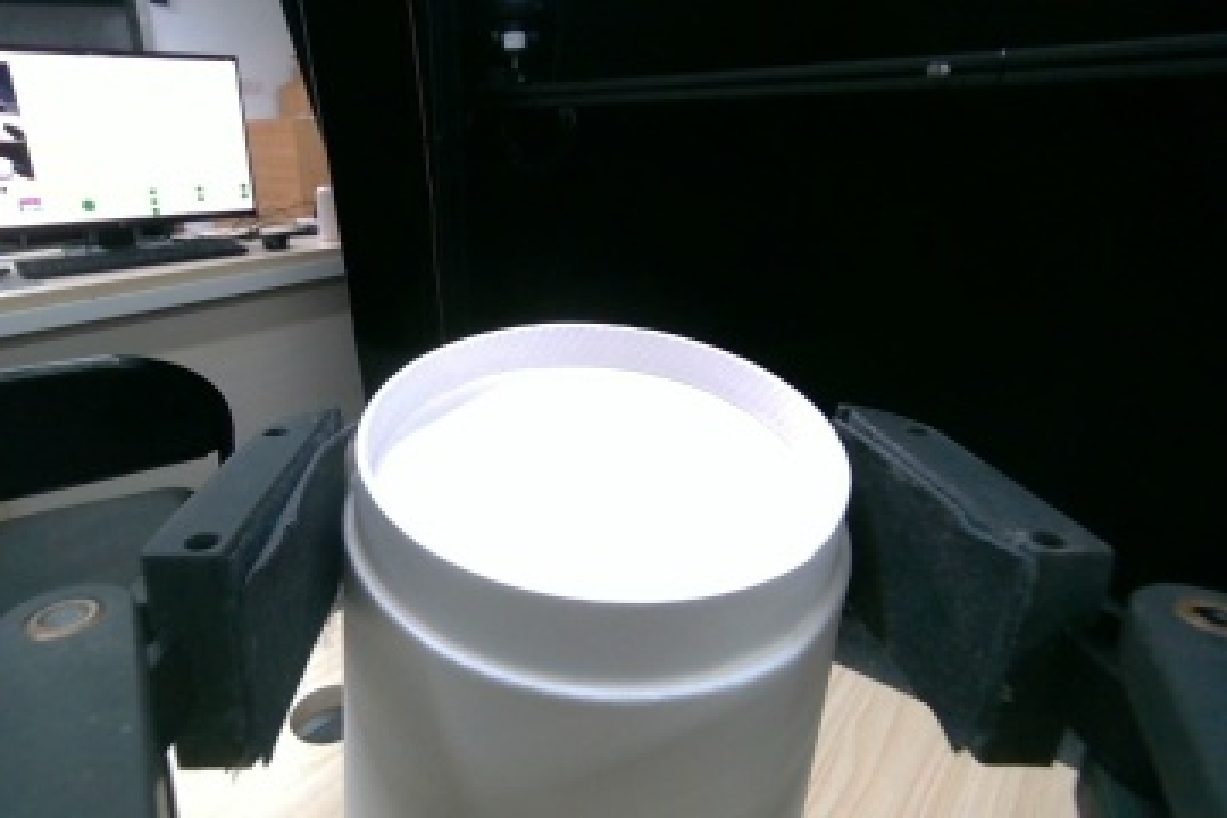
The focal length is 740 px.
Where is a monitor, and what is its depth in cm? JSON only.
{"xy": [86, 141], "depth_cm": 154.3}
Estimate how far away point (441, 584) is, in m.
0.076
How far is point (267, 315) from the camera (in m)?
1.643
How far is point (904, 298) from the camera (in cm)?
98.7
